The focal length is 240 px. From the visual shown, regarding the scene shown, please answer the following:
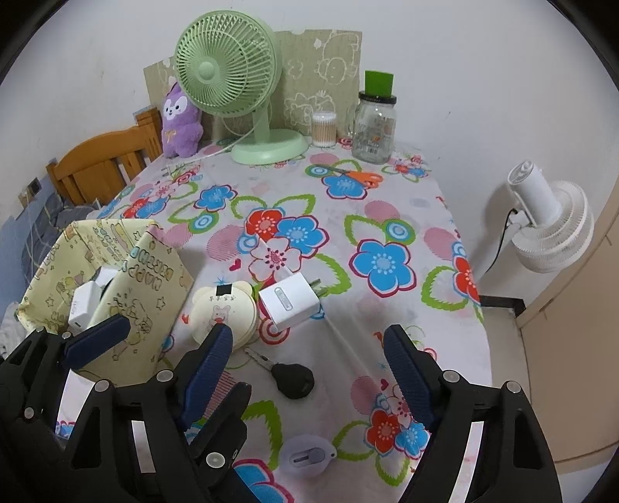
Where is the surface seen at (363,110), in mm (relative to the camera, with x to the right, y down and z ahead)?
(103, -286, 365)

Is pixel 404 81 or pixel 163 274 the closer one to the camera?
pixel 163 274

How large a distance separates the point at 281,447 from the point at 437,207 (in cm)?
38.6

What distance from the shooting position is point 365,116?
369mm

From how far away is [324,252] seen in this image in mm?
283

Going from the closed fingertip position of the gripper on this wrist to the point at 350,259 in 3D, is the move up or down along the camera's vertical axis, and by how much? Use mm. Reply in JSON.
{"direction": "up", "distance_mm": 44}

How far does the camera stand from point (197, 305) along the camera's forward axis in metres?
0.231

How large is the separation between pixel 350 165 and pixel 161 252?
1.198 feet

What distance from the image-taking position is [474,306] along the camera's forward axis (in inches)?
8.94

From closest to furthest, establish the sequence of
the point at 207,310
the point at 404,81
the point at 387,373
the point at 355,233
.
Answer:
the point at 387,373 < the point at 207,310 < the point at 355,233 < the point at 404,81

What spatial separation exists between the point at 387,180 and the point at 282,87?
0.345m

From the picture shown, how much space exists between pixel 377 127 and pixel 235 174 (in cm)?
28.2

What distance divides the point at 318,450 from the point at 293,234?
0.245m

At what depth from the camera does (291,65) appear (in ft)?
1.328

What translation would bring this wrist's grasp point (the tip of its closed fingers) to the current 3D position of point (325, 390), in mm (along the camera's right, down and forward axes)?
(14, 71, 55)

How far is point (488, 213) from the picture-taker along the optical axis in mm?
594

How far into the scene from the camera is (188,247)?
0.296 metres

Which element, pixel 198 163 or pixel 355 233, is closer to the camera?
pixel 355 233

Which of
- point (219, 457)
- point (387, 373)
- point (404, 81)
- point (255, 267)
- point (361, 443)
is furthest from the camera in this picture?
point (404, 81)

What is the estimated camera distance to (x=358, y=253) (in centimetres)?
28.1

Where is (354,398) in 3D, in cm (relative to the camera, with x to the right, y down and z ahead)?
(4.0, 11.3, 17.7)

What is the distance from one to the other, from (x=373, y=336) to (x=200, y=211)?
0.309m

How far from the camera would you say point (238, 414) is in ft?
0.292

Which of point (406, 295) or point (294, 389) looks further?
point (406, 295)

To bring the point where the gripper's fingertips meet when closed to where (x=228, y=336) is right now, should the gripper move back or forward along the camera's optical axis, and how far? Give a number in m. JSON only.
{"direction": "back", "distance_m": 0.022}

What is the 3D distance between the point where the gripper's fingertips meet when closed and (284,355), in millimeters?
92

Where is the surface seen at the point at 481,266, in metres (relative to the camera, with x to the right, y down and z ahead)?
(0.690, 0.006, 0.769)
